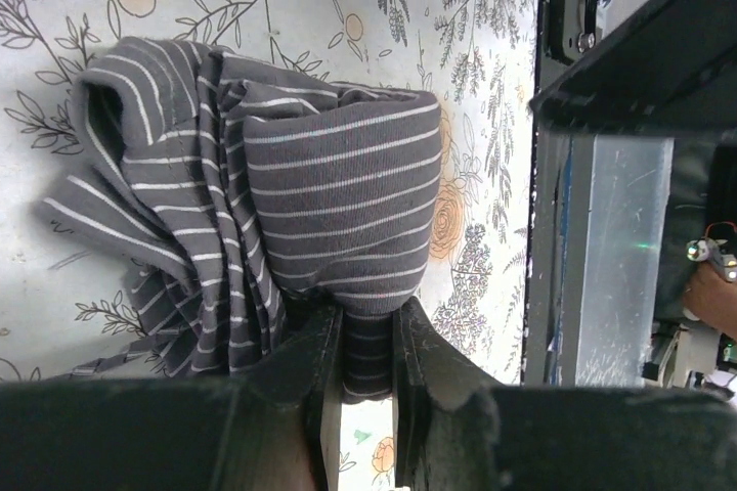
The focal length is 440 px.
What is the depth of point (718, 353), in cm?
91.2
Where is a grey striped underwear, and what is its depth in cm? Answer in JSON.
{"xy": [258, 183], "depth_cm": 10.6}
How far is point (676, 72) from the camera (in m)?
0.115
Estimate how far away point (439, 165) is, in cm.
11.6
